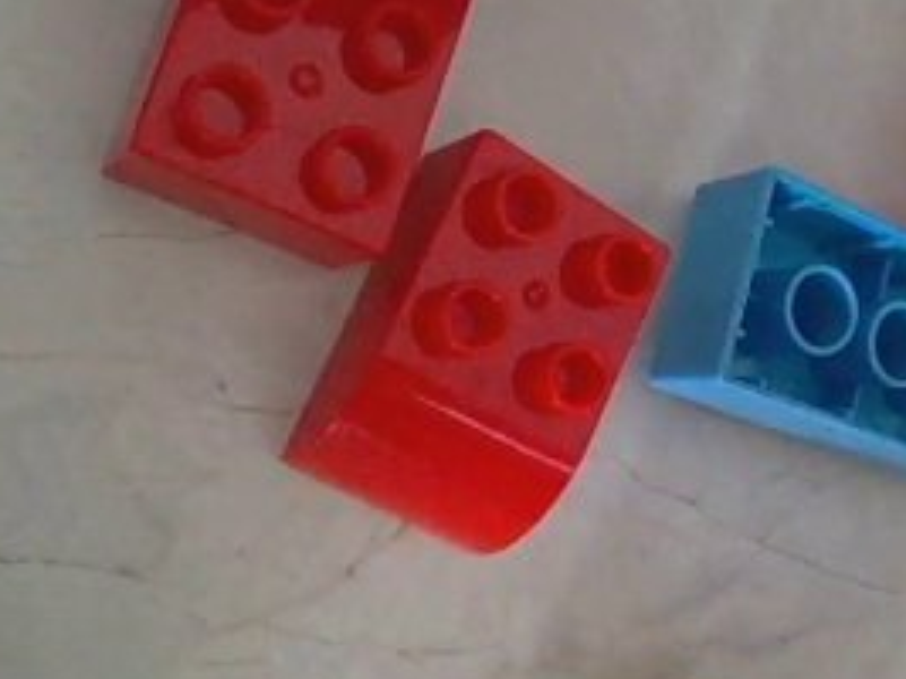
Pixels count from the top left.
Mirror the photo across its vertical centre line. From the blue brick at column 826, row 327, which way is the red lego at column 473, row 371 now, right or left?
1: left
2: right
2
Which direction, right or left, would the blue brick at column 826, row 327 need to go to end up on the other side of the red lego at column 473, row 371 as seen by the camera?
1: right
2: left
2
